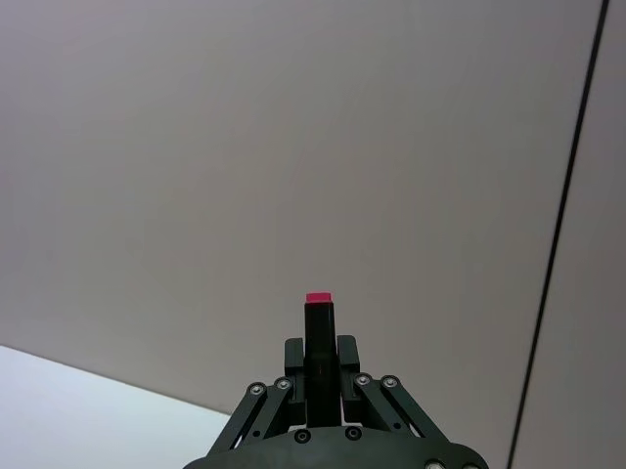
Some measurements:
> What's the camera's distance to pixel column 201, row 288? Roughly is fine. Spell it out.
four hundred forty-six millimetres
> What's the camera's distance to pixel column 79, row 174? Roughly is fine. Spell it out.
four hundred fifty-one millimetres
> What's the camera's distance to pixel column 526, row 412? Roughly is fine. Spell it out.
three hundred fifty-three millimetres
> What's the camera's distance to pixel column 618, row 239? Roughly is fine. Spell it out.
two hundred eighty-four millimetres
> What's the camera's distance to pixel column 436, row 25? Roughly is fine. Spell it out.
two hundred eighty-nine millimetres
> What's the camera's distance to pixel column 48, row 212? Roughly is fine. Spell it out.
four hundred eighty-five millimetres
> If I'm looking through this camera, how far away is pixel column 167, row 366? Roughly is fine. Spell it out.
five hundred two millimetres
> how far apart pixel column 436, row 25 and pixel column 79, row 174
Roughly is fine. Spell it out.
four hundred eleven millimetres
